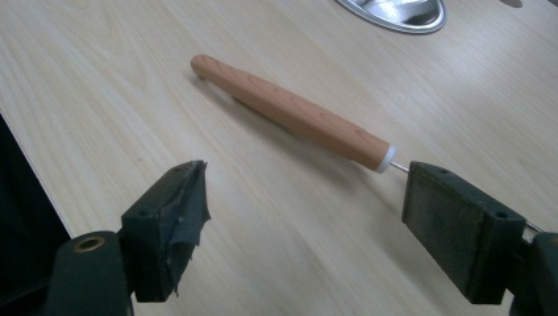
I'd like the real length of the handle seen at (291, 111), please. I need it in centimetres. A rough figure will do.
Looks like 12 cm.

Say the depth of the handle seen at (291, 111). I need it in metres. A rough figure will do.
I'd say 0.15 m.

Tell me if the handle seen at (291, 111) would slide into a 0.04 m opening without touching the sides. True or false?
True.

